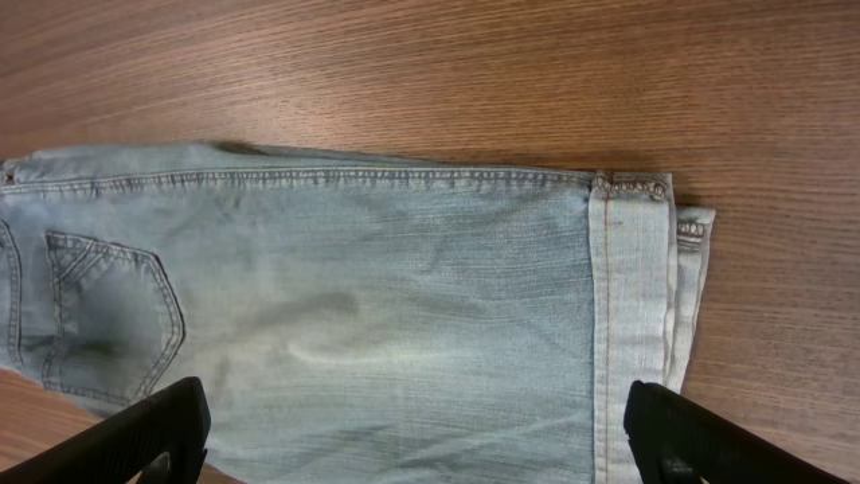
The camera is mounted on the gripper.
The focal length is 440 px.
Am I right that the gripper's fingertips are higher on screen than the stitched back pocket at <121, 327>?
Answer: no
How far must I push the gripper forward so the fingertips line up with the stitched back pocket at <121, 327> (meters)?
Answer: 0.211 meters
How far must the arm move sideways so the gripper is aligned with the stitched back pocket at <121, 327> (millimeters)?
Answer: 244 millimeters left
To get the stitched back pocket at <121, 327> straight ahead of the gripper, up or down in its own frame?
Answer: down
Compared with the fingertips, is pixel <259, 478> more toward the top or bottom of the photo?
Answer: bottom
